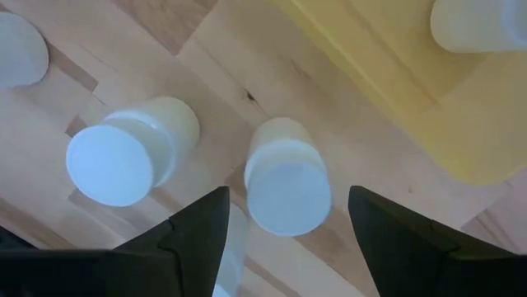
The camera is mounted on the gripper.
How far is the round white cap seen at (109, 162) from the tool's pointing line, up or down, in the wrist camera image?
Looks like 0.015 metres up.
left or right to line up w/ the round white cap seen at (109, 162)?
Left, that's it.
What distance is the round white cap seen at (109, 162) from the camera at?
That's 0.105 metres.
